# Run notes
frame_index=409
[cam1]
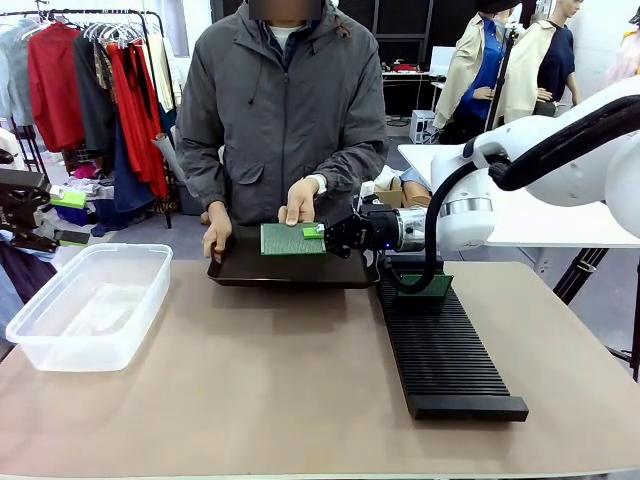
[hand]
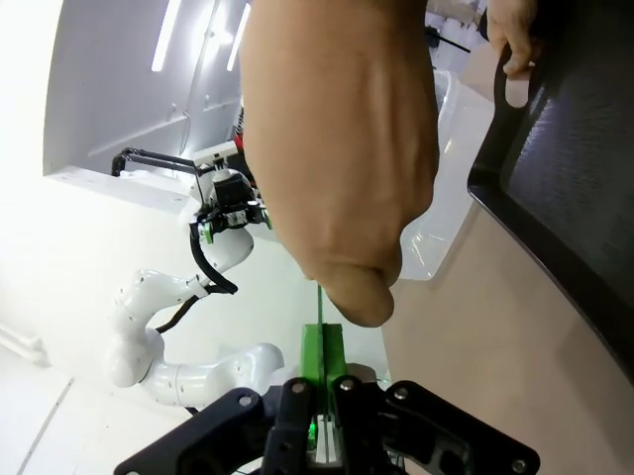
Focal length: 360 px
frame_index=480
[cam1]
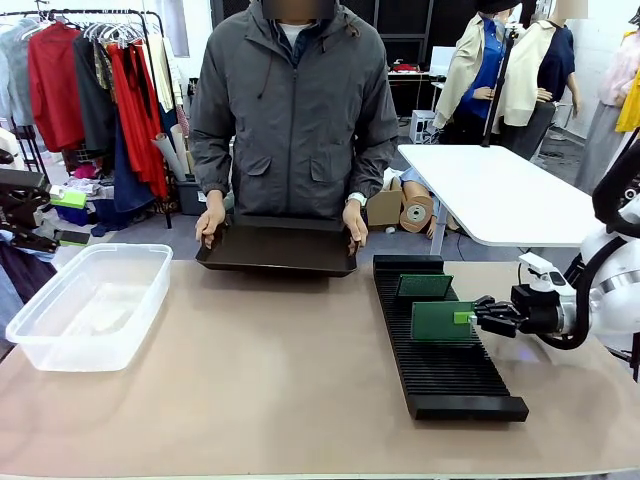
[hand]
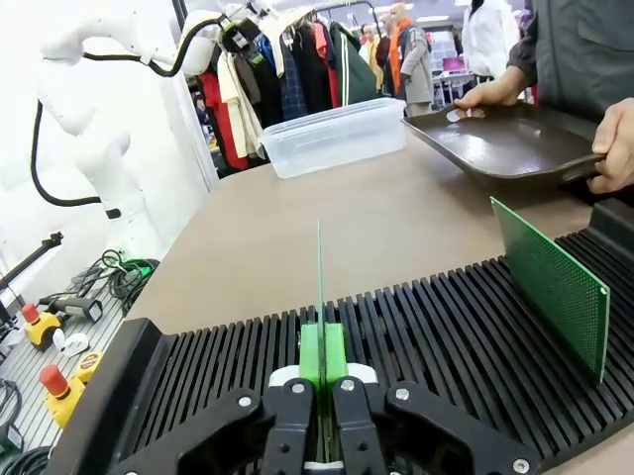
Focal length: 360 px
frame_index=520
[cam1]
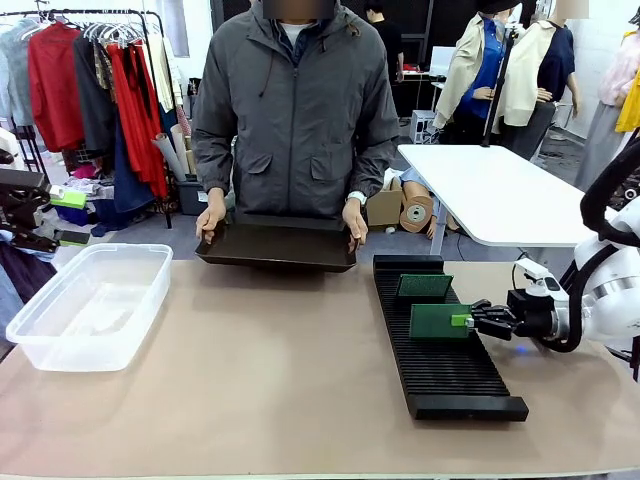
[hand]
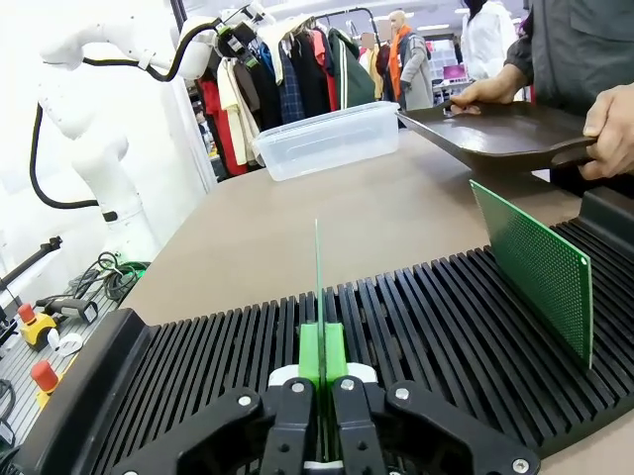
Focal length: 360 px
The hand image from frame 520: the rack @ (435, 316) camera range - 0.22m.
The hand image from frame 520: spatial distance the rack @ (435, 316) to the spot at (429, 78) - 3.41m.
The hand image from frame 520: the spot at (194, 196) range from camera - 1.92m.
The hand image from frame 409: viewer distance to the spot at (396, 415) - 0.10m.
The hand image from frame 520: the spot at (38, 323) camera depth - 0.62m.
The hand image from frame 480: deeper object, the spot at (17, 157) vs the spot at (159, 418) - The spot at (17, 157).
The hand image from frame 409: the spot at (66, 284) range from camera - 2.00m.
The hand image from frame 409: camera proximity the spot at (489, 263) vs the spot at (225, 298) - The spot at (489, 263).
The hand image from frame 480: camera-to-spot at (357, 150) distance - 0.75m.
